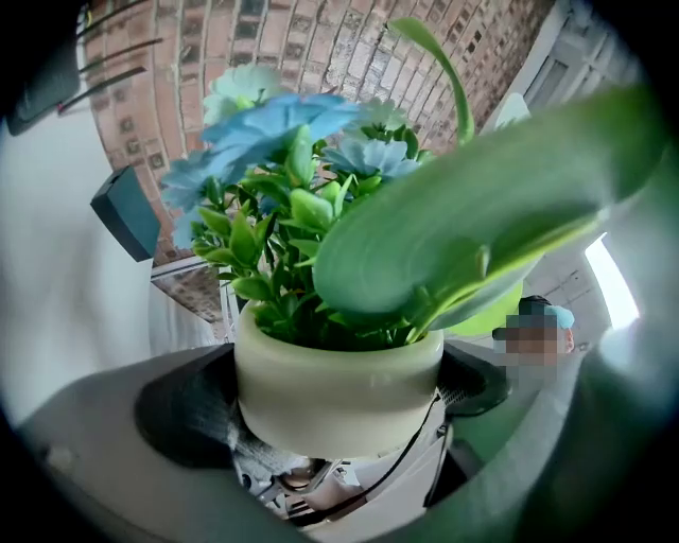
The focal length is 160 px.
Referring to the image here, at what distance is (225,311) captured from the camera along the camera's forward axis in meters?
0.495

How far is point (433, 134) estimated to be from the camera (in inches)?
22.21
